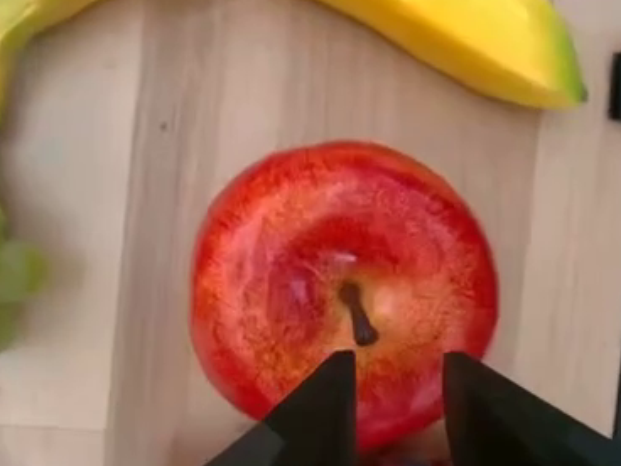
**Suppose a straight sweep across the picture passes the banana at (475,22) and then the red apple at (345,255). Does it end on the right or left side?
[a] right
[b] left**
b

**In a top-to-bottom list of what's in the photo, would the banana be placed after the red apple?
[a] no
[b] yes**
a

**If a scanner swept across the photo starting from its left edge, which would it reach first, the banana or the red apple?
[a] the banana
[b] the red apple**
b

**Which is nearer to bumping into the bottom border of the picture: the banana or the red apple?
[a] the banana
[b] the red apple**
b

